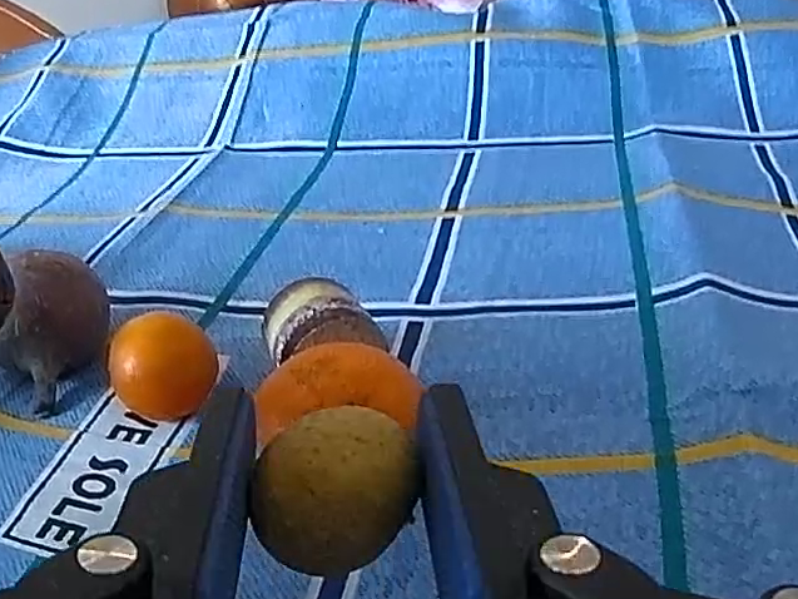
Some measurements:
Prompt: If the camera had to face away from the larger orange at <163, 360>, which way would it rotate, right or left? Format: JSON
Response: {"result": "right"}

Prompt: Nudge the yellow-brown round fruit at <336, 479> a little rightward in the picture: are the larger orange at <163, 360> and the yellow-brown round fruit at <336, 479> then further apart or closer together? Format: JSON
Response: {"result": "further apart"}

Prompt: If someone wrongly assumed the larger orange at <163, 360> and the yellow-brown round fruit at <336, 479> were equally far from the camera, would they underestimate or overestimate how big the yellow-brown round fruit at <336, 479> is compared with the larger orange at <163, 360>? Format: JSON
Response: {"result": "overestimate"}

